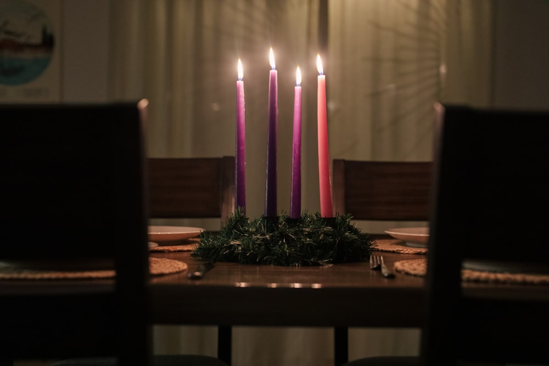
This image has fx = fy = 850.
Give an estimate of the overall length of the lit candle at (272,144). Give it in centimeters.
28 cm
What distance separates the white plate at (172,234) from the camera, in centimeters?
166 cm
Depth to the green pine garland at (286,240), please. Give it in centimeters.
146 cm
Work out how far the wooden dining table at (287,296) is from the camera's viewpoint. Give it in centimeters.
120 cm
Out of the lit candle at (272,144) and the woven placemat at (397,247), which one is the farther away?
the woven placemat
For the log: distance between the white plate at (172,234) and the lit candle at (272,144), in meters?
0.36 m
